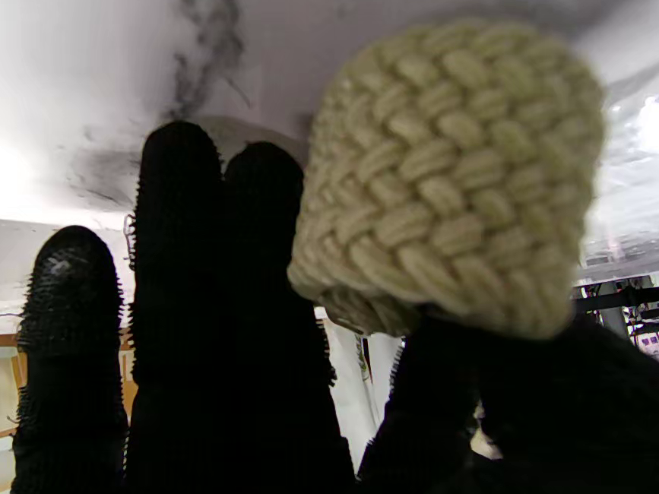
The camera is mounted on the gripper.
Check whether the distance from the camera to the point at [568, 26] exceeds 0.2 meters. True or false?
False

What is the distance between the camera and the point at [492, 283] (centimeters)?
6.4 centimeters from the camera.

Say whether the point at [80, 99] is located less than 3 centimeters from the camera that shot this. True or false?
False

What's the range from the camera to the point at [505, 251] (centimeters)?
It's 6.4 centimeters away.

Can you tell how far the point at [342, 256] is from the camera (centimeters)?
Looks like 6.9 centimeters.

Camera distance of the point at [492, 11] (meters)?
Roughly 0.067 meters.

